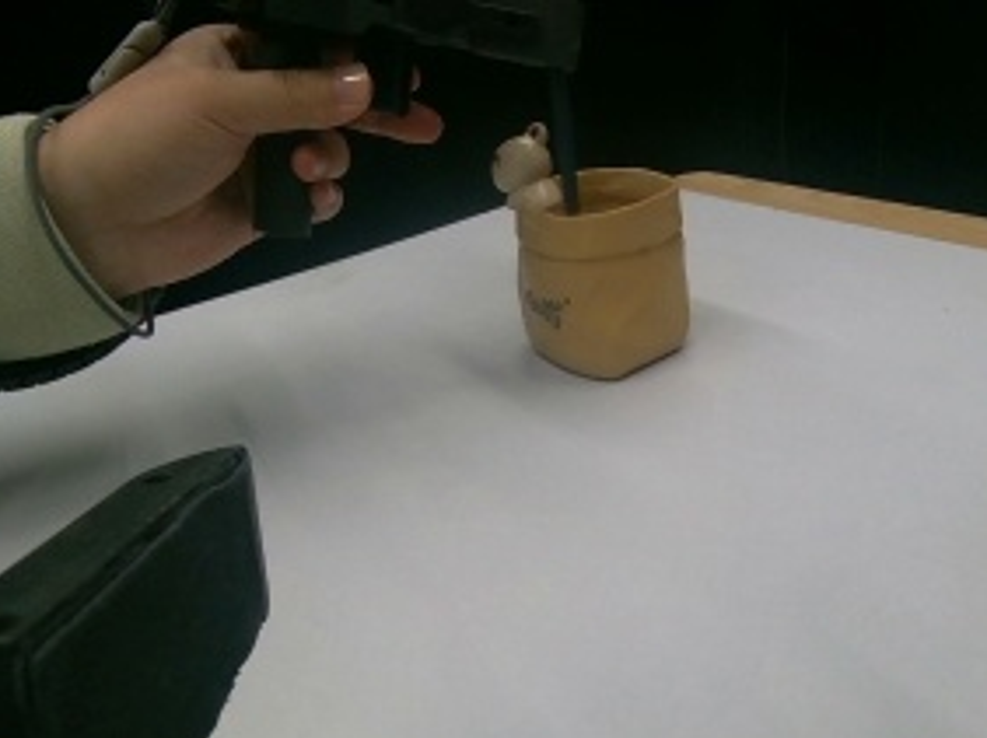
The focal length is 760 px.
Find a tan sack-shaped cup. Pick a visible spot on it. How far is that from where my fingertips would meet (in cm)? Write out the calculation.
Where the fingertips would meet: at (622, 463), depth ≈ 11.2 cm
Tan sack-shaped cup: at (603, 264), depth ≈ 31.9 cm
Forward = object depth − fingertip depth = 31.9 − 11.2 = 20.7 cm
Right of the fingertips ≈ 0.9 cm
Down from the fingertips ≈ -7.2 cm
Straight-line distance = √(forward² + right² + down²) = √(20.7² + 0.9² + (-7.2)²) = 21.9 cm
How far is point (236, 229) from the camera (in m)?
0.33
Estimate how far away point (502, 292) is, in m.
0.46
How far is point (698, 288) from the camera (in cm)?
42.8
